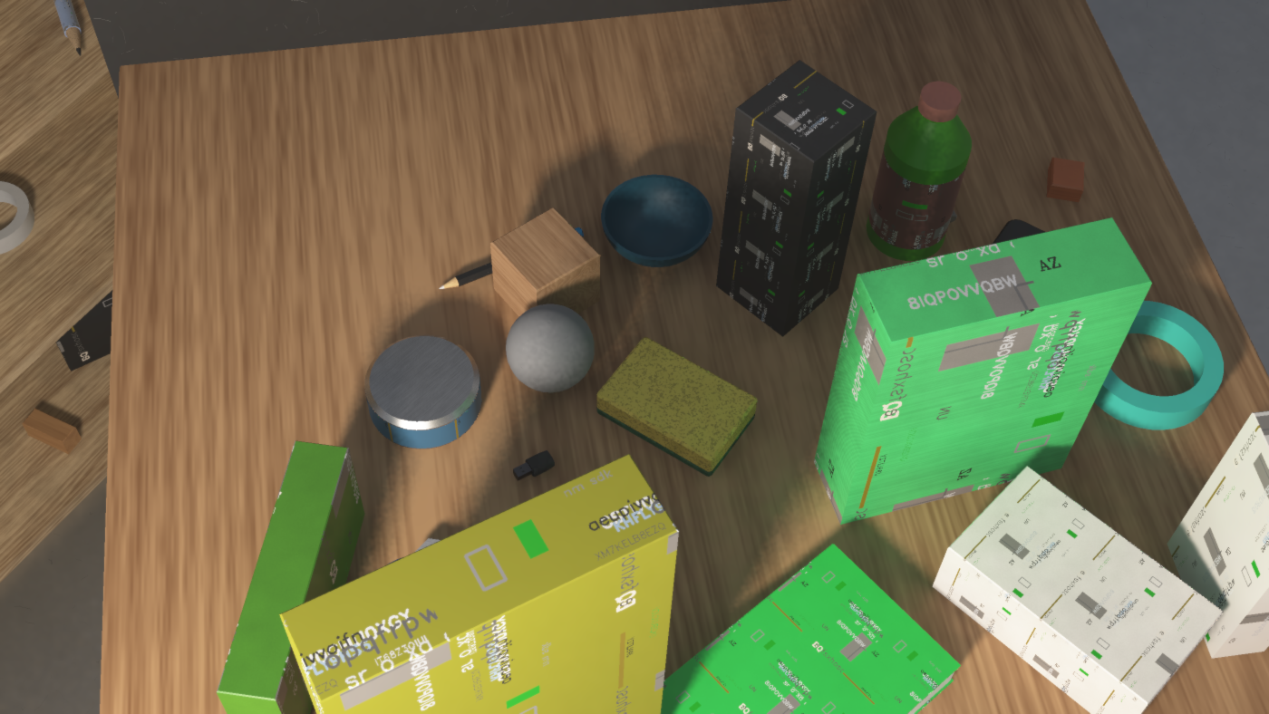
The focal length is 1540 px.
Operator: Looking at this photo, what's the depth of the block at (546, 265)? (Unit: centimeters) Answer in a sentence.
Robot: Measured from the camera, the block at (546, 265) is 117 cm away.
Operator: Find the depth of the sponge at (676, 406). (Unit: centimeters) Answer in a sentence.
Robot: In camera coordinates, the sponge at (676, 406) has a depth of 114 cm.
Operator: Please report the distance between the lens and the box at (973, 366). (Unit: centimeters) Answer in a sentence.
Robot: The box at (973, 366) sits 99 cm from the camera.
Operator: What's the distance to the point at (924, 661) from the camera position? (Unit: centimeters) Answer in a sentence.
Robot: The range from the camera to the point at (924, 661) is 103 cm.
Operator: please estimate depth for the point at (101, 551)
(Unit: centimeters) Answer in a sentence.
Robot: The range from the camera to the point at (101, 551) is 202 cm.
Operator: Give me the depth of the point at (931, 169). (Unit: centimeters) Answer in a sentence.
Robot: The point at (931, 169) appears at a camera distance of 117 cm.
Operator: distance camera the point at (1070, 530)
(Unit: centimeters) Answer in a sentence.
Robot: The z-distance from the camera to the point at (1070, 530) is 105 cm.
